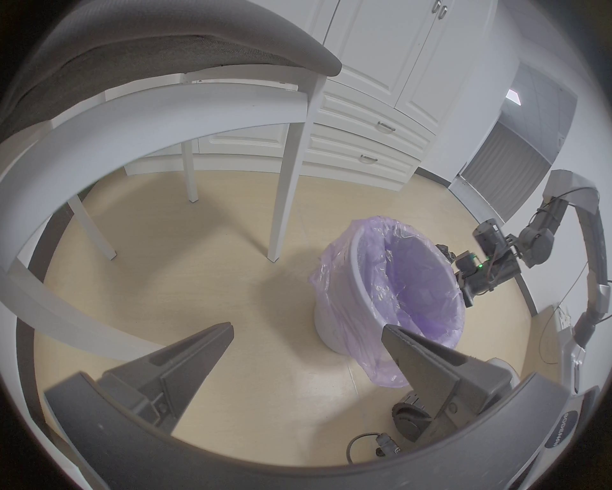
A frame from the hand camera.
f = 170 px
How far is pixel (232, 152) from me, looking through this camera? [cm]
61.3 centimetres

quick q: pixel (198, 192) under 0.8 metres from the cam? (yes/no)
Yes

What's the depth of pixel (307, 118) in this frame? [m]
0.188 metres

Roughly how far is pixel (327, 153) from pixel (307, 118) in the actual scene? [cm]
59.9 centimetres

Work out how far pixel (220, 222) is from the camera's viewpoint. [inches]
19.3 inches

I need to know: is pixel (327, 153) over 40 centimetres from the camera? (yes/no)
Yes

